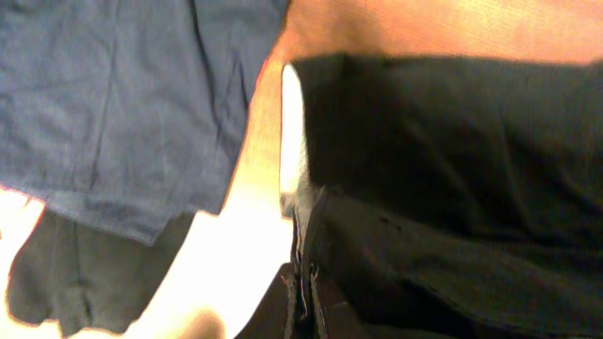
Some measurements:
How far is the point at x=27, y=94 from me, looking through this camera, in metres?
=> 0.28
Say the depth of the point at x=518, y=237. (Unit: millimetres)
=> 355
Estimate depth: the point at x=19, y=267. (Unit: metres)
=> 0.30
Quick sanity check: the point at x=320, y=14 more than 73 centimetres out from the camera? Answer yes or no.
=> no
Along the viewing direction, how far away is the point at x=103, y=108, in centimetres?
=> 30
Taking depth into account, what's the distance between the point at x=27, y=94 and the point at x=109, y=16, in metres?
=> 0.10
